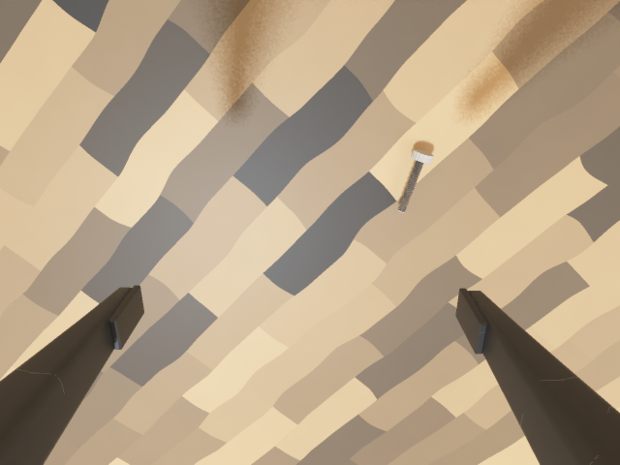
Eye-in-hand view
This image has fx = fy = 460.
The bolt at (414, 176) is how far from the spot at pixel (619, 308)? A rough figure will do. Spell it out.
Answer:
fourteen centimetres
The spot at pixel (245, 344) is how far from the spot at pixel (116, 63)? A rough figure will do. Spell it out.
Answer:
sixteen centimetres
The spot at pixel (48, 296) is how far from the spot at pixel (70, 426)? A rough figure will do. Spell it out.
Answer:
ten centimetres
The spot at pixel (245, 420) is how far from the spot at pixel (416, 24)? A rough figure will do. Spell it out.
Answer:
twenty-four centimetres
